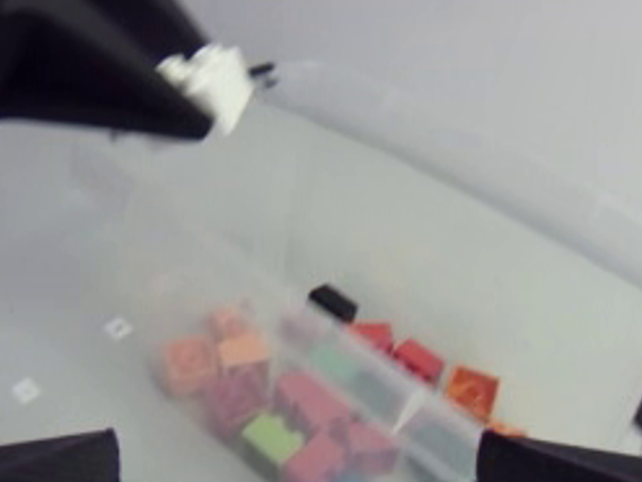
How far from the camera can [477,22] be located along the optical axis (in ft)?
1.778

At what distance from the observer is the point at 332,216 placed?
15.96 inches

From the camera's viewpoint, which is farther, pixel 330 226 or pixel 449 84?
pixel 449 84

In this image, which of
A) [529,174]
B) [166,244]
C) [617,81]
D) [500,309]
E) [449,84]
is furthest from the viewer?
[449,84]

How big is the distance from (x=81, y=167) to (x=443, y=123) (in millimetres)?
200

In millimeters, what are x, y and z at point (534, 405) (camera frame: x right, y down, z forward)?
(135, 101, 342)

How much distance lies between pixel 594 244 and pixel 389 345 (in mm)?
153

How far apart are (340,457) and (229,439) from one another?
0.114 metres

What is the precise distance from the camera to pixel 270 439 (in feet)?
0.935

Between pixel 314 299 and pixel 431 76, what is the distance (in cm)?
30.9

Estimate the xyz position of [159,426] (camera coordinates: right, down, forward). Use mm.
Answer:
(-102, 116, 350)

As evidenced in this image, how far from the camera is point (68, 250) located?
0.477 metres

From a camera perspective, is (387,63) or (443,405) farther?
(387,63)

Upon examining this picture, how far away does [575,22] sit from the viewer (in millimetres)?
481

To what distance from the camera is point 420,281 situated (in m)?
0.375

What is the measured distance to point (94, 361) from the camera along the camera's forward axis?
0.384 m

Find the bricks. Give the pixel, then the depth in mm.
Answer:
[330,418], 229 mm

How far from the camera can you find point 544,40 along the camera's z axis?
507 millimetres
